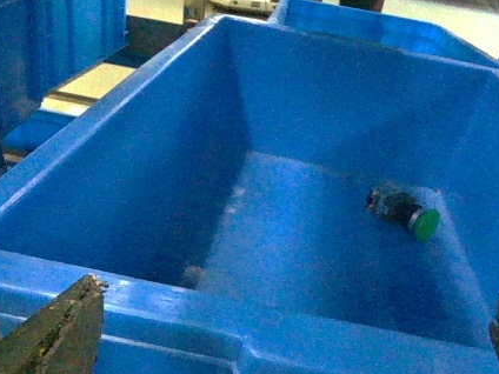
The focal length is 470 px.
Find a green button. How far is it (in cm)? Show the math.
Pixel: (408, 214)
Endpoints: (369, 191), (434, 227)
Span in pixels = √((434 − 369)² + (227 − 191)²) = 74 px
Actual span ≈ 8.0 cm
Depth = focal length × actual span ÷ span in pixels = 470 × 8.0 ÷ 74 = 50.8 cm
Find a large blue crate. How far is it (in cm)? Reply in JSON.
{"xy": [225, 312], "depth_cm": 15.5}
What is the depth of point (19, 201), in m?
0.191
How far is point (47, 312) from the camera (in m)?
0.085
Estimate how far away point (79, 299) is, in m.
0.088
